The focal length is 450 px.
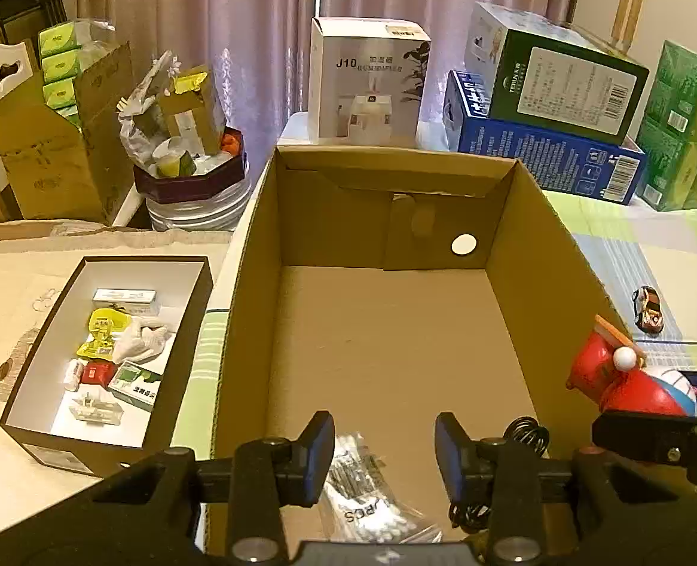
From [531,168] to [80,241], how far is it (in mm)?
932

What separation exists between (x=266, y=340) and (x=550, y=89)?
45.2cm

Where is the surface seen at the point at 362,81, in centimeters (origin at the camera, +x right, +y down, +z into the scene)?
(1.3, -24.9, 51.1)

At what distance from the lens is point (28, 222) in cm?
92.9

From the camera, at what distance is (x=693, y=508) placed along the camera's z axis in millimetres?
52

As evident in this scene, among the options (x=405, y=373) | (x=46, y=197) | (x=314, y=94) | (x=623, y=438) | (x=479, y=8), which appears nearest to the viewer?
(x=623, y=438)

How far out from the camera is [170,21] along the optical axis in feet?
4.285

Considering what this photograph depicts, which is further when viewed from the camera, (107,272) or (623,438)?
(107,272)

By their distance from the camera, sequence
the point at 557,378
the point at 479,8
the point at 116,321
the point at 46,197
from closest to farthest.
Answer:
1. the point at 557,378
2. the point at 479,8
3. the point at 116,321
4. the point at 46,197

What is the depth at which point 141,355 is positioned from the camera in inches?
25.40

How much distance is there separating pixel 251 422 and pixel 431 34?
1.472 meters

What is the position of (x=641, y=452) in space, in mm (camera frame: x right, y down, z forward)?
(104, 60, 126)

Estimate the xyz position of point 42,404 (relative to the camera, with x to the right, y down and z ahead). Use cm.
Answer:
(-46.2, 17.0, 53.4)

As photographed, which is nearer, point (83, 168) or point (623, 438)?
point (623, 438)

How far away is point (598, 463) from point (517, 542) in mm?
35

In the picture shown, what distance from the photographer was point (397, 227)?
402mm

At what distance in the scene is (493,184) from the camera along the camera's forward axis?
370 mm

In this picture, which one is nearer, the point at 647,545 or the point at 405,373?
the point at 647,545

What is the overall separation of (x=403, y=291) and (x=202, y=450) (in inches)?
9.06

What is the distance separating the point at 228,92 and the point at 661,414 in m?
1.658

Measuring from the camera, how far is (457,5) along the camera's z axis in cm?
125.5

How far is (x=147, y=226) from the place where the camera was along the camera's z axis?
3.652 ft

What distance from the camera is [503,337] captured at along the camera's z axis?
1.237ft
